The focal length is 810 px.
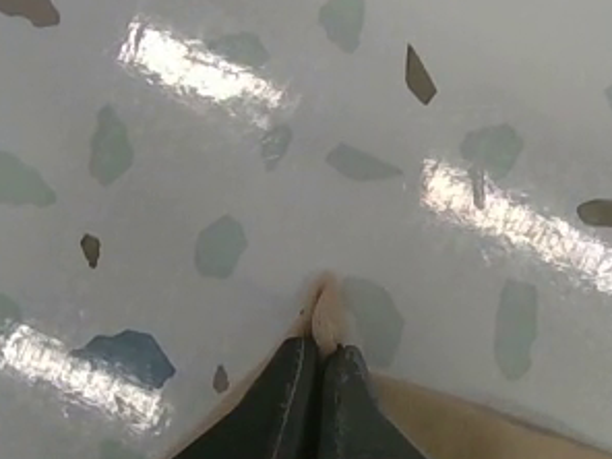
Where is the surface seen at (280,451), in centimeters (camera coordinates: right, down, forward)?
(-0.3, 2.6, 9.4)

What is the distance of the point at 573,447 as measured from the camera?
0.496ft

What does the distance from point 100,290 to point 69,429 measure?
1.10 inches

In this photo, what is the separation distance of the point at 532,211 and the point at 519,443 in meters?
0.044

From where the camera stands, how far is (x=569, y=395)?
15.2 cm

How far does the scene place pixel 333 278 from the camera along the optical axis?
0.152 meters

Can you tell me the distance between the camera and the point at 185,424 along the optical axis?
6.17 inches

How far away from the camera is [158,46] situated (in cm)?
15.0

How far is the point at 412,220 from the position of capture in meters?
0.150

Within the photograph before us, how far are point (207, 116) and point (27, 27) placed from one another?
0.036 meters

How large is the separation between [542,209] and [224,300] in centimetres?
6.2

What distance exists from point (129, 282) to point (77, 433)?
3.1cm

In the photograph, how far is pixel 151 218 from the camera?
0.153m

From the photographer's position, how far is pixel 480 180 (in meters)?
0.149

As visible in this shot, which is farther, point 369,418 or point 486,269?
point 486,269

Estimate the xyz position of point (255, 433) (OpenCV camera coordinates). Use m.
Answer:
(-0.006, 0.025, 0.099)

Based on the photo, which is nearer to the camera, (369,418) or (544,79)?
(369,418)

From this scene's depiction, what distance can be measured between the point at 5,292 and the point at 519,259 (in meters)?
0.097

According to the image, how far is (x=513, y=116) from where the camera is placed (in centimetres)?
14.7

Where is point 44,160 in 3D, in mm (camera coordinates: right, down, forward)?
(-48, -13, 153)
